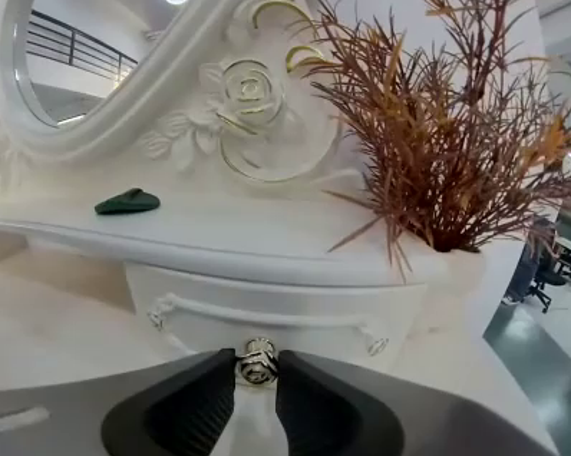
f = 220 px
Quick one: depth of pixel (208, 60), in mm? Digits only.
177
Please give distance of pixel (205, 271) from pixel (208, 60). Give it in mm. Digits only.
203
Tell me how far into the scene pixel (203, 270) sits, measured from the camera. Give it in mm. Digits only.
104
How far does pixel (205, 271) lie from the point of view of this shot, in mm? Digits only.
104
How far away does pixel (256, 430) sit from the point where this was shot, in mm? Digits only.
94
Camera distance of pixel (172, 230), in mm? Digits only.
119
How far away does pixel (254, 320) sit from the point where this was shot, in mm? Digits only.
104
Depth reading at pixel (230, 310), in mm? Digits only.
105
